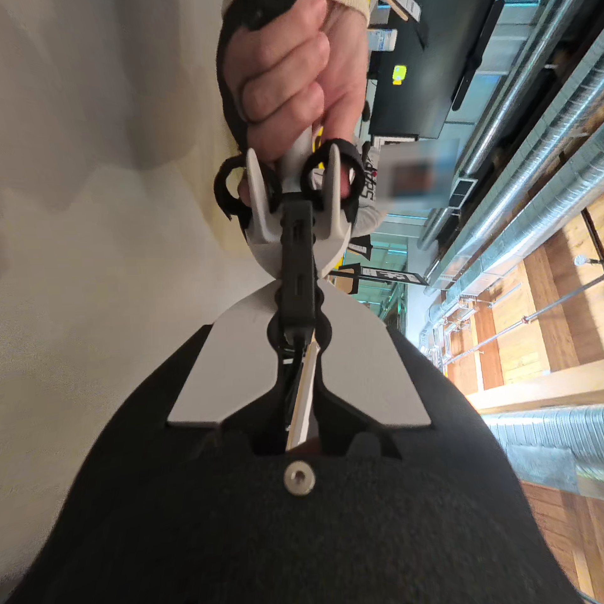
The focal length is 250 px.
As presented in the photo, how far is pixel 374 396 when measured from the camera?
69 millimetres

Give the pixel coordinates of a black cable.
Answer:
(291,369)

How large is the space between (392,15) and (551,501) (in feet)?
18.043

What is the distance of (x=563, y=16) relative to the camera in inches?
110.75

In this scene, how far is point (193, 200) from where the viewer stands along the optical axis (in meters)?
0.255

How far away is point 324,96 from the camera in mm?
167

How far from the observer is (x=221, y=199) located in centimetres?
17.1

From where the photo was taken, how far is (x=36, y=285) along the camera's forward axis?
13.4 centimetres

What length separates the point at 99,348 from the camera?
17.7cm

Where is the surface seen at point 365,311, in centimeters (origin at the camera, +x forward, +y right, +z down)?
(10.2, 2.6, 0.3)

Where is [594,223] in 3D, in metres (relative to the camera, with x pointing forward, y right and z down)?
(2.807, 3.230, -0.870)

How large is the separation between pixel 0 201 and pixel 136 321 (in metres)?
0.110

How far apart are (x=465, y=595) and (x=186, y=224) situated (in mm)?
281

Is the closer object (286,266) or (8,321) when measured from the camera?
(286,266)

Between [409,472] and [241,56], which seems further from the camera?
[241,56]

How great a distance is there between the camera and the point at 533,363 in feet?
10.852

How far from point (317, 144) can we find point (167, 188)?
0.167m

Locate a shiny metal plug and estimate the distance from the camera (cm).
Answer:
(303,392), 49.7 cm

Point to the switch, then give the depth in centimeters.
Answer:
(297,261), 10.5 centimeters

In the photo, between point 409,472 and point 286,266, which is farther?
point 286,266
